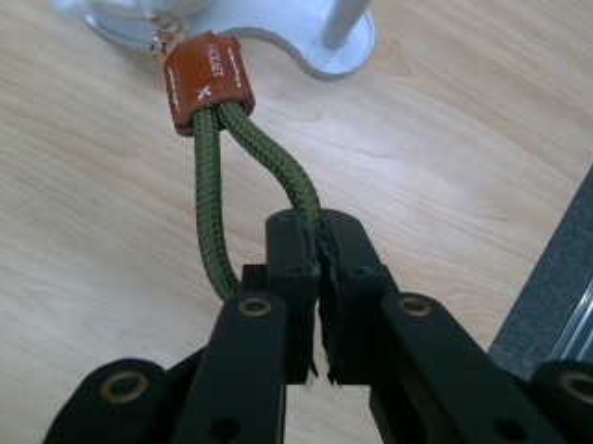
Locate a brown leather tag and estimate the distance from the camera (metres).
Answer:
[206, 82], 0.119 metres

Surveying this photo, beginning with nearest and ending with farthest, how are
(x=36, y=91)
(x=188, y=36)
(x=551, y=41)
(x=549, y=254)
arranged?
(x=188, y=36) < (x=36, y=91) < (x=551, y=41) < (x=549, y=254)

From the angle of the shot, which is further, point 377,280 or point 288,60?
point 288,60

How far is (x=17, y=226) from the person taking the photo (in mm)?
293

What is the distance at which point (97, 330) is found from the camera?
306 millimetres

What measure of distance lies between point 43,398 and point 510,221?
0.40 m

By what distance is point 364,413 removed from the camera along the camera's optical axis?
0.34m

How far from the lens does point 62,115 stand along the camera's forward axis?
11.40 inches

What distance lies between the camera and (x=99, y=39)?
28.8cm

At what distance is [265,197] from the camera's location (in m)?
0.31

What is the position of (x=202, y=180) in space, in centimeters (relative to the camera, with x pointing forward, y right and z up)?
(11.2, -2.6, 1.2)

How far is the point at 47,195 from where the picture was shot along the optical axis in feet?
0.96

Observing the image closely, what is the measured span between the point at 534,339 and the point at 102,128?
1133 millimetres

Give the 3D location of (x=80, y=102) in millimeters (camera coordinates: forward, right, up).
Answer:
(290, -160, 89)

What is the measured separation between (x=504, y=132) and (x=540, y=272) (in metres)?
0.86

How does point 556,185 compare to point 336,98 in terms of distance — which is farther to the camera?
point 556,185

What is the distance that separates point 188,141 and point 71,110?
0.291 ft

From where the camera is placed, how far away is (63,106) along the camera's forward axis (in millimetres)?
289
